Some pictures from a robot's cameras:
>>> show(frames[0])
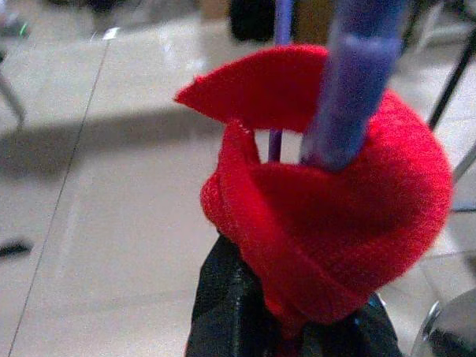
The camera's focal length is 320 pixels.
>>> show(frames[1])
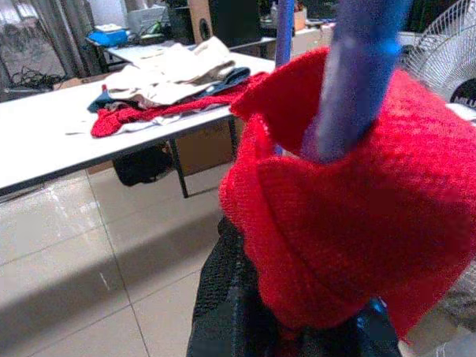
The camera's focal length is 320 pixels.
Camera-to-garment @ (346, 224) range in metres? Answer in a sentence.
The distance from the camera to the garment @ (346, 224) is 0.052 m.
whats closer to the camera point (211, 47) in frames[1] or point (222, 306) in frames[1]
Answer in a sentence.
Of point (211, 47) in frames[1] and point (222, 306) in frames[1], the lower depth value goes to point (222, 306) in frames[1].
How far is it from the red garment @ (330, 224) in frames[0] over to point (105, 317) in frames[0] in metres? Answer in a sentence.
As the crow flies, the red garment @ (330, 224) in frames[0] to point (105, 317) in frames[0] is 0.896 m.
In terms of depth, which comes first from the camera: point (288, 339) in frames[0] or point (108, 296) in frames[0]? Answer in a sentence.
Between point (108, 296) in frames[0] and point (288, 339) in frames[0], the nearer to the camera turns out to be point (288, 339) in frames[0].
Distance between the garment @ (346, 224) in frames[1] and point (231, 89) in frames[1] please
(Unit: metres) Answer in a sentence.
As the crow flies, the garment @ (346, 224) in frames[1] to point (231, 89) in frames[1] is 0.859 m.
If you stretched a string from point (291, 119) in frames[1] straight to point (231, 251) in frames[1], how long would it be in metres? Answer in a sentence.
Measured in 3D, the distance from point (291, 119) in frames[1] to point (231, 251) in frames[1] is 0.032 m.
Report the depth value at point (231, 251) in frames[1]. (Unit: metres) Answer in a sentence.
The distance between the camera and point (231, 251) in frames[1] comes out to 0.073 m.
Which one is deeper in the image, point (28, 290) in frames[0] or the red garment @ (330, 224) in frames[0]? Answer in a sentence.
Between the red garment @ (330, 224) in frames[0] and point (28, 290) in frames[0], the greater distance from the camera belongs to point (28, 290) in frames[0].
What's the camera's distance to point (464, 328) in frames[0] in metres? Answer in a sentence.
The distance from the camera to point (464, 328) in frames[0] is 0.419 m.
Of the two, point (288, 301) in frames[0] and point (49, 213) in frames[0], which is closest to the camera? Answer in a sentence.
Comparing point (288, 301) in frames[0] and point (49, 213) in frames[0], the smaller distance from the camera belongs to point (288, 301) in frames[0].
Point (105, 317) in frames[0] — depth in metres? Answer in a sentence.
The distance between the lens and point (105, 317) in frames[0] is 0.807 m.
